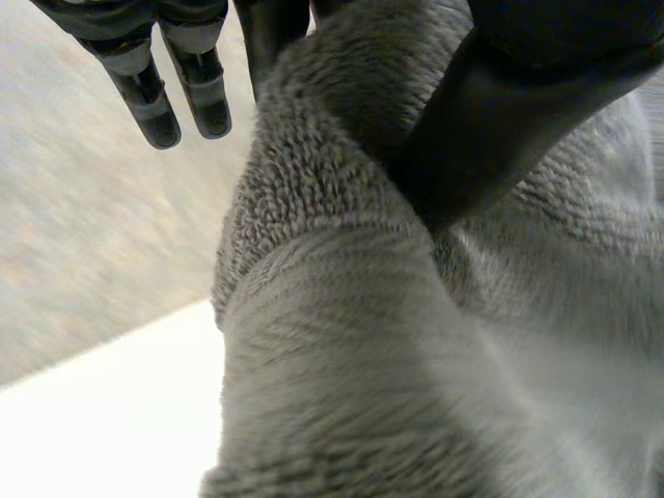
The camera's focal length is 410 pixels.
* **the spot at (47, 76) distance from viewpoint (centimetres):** 54.5
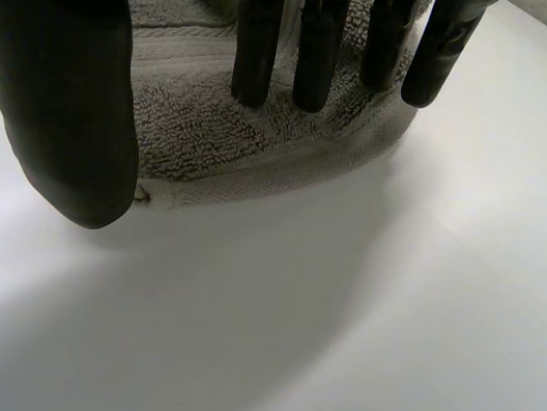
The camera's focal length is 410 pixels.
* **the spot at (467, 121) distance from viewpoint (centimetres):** 33.0
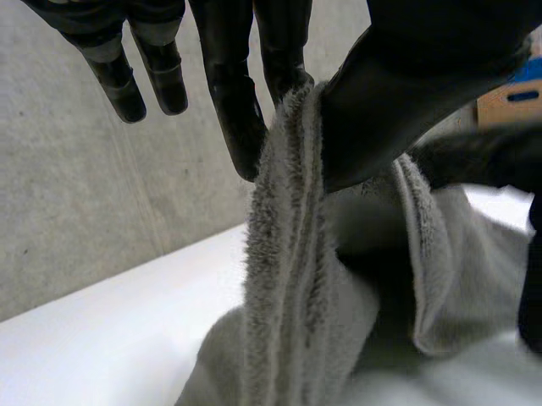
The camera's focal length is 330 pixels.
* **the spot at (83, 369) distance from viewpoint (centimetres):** 38.7
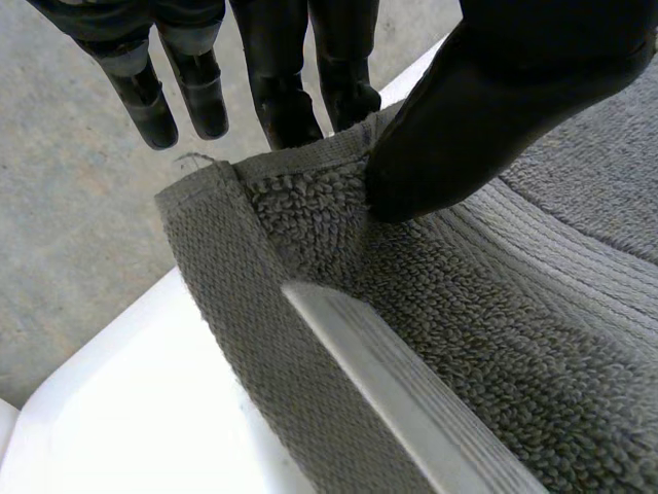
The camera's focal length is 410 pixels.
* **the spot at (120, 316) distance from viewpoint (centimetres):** 54.6
